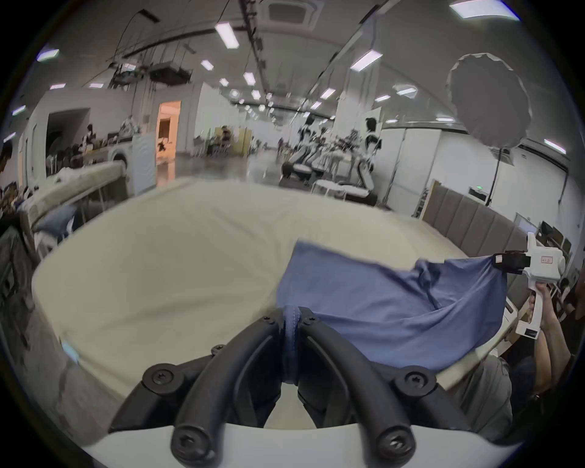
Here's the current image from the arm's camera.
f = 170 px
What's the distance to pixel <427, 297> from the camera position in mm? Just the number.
358
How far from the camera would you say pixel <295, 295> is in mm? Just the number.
332
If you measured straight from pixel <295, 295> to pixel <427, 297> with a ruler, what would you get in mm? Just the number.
364
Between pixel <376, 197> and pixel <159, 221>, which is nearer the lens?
pixel <159, 221>
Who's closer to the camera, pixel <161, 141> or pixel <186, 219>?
pixel <186, 219>
